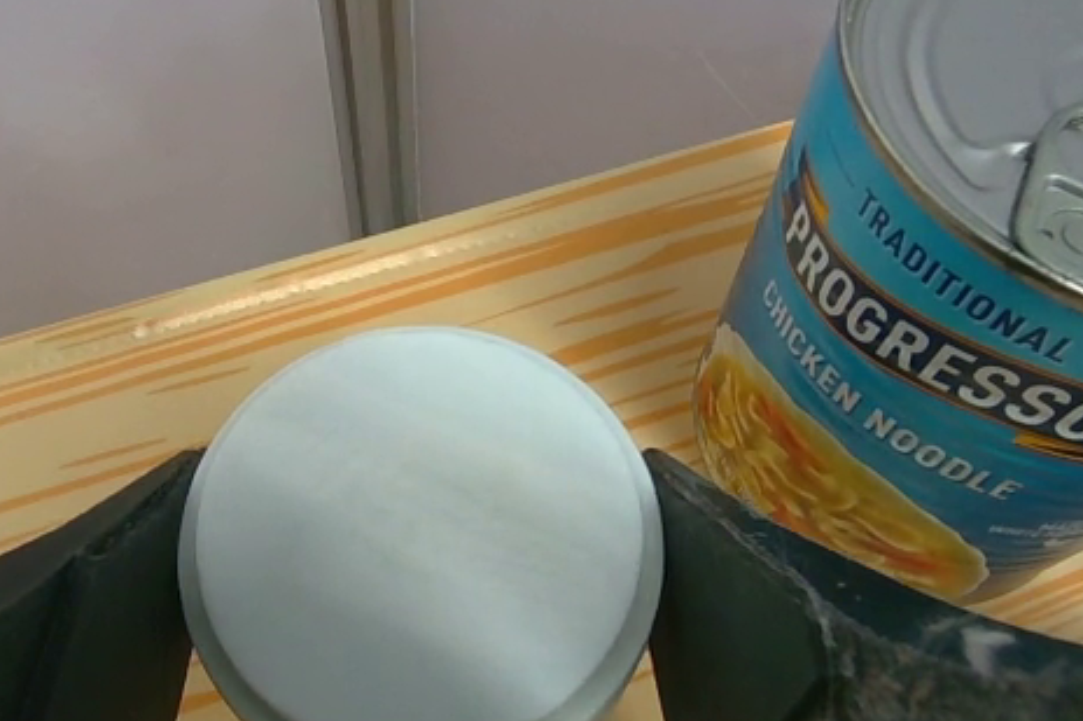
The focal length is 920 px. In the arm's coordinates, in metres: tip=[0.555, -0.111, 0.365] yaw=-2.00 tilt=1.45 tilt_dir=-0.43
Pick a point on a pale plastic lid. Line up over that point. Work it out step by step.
Pale plastic lid: at (421, 549)
Where the gripper would land: (421, 469)
Offset right in the image ≈ 0.001 m
Offset up in the image ≈ -0.022 m
Image right, in the arm's axes = (cos(yaw), sin(yaw)) = (cos(-2.00), sin(-2.00)) = (-0.416, -0.909)
Image up, in the arm's axes = (-sin(yaw), cos(yaw)) = (0.909, -0.416)
Move = offset right × image right + offset up × image up = 0.001 × (-0.416, -0.909) + (-0.022) × (0.909, -0.416) = (-0.020, 0.008) m
Goal = tip + move = (0.555, -0.111) + (-0.020, 0.008) = (0.535, -0.103) m
Length of the move = √((-0.020)² + 0.008²) = 0.022 m
Lined up before moving (within 0.02 m)? 0.022 ≥ 0.02, so no
